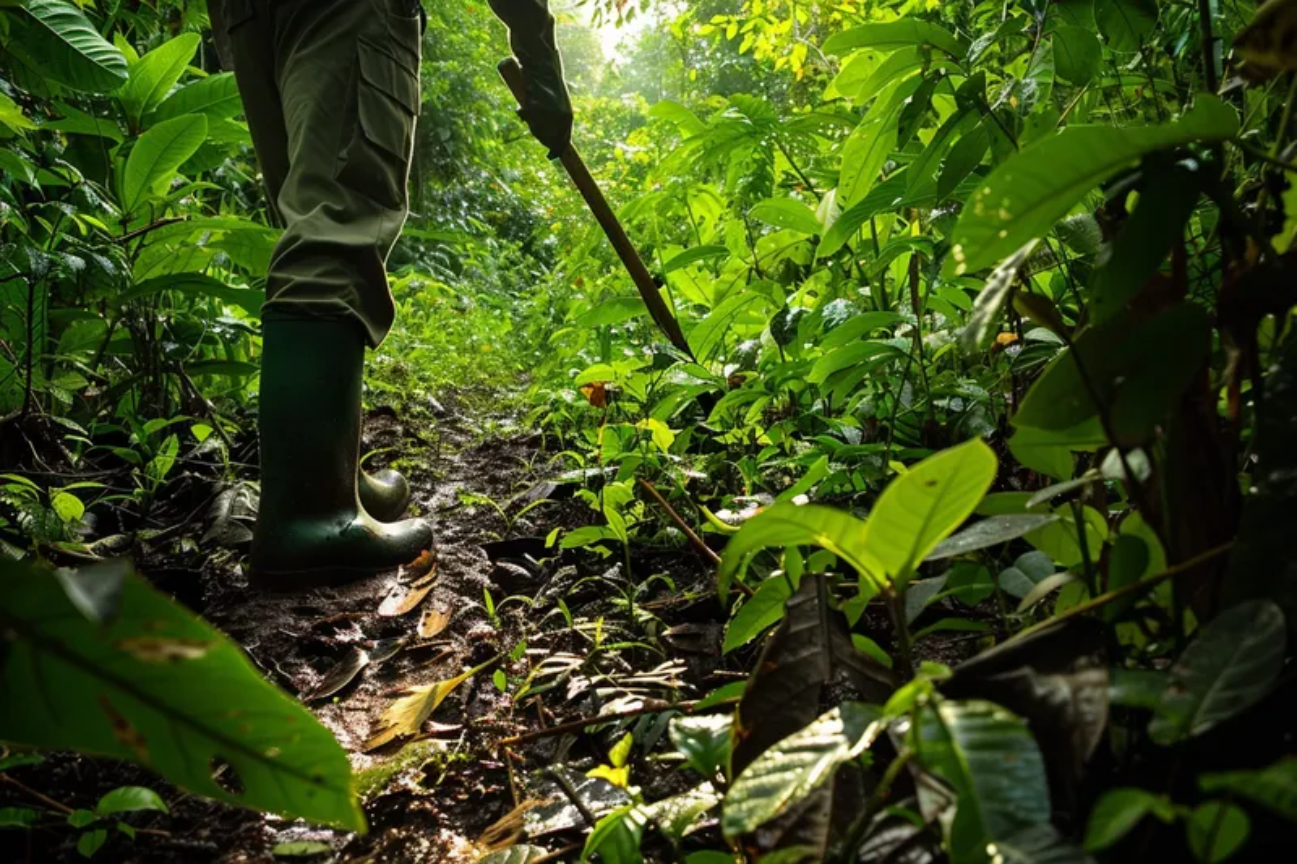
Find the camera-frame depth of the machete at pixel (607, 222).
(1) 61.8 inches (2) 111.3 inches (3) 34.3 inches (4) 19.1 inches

(1) 61.8 inches

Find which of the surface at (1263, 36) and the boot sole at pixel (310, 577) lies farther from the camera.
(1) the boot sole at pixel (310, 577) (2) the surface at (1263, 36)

(1) the boot sole at pixel (310, 577)

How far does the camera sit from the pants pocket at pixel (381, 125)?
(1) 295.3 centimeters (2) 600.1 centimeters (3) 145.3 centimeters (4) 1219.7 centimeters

(3) 145.3 centimeters

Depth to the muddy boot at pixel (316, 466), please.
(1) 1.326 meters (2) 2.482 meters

(1) 1.326 meters

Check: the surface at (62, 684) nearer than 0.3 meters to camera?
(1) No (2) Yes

(1) No

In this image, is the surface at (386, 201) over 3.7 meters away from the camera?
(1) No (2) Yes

(1) No

